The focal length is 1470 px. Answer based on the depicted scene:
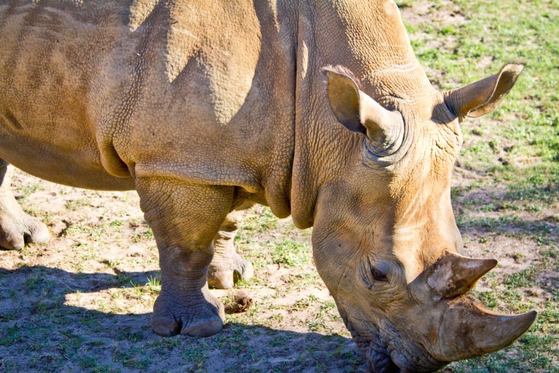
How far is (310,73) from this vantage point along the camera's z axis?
31.0 feet

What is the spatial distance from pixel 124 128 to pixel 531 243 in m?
5.39

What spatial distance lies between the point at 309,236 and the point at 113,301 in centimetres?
286

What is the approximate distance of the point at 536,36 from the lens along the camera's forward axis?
2350 centimetres

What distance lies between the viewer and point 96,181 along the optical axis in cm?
1166

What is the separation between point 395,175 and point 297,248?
5401 millimetres

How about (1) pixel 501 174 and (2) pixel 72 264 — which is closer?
(2) pixel 72 264

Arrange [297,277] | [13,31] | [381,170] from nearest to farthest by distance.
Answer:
[381,170] → [13,31] → [297,277]

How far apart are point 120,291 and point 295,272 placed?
164cm

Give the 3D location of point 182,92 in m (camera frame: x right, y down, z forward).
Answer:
(-0.63, -0.62, 9.59)

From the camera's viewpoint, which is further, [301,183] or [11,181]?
[11,181]

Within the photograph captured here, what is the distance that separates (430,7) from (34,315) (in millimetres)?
14223

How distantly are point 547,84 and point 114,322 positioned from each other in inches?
427

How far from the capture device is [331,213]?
9.32m

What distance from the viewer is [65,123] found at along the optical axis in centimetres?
1073

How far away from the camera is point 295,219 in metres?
9.98

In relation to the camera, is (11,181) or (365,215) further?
(11,181)

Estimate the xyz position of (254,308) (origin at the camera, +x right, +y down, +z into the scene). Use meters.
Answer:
(-0.21, 1.00, 11.98)

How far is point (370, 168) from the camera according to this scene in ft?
28.5

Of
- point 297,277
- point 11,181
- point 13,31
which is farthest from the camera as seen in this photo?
point 11,181

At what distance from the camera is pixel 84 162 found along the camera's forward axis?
11.1 m

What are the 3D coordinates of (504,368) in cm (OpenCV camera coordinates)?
(155, 125, 1007)

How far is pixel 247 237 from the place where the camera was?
14.6 metres
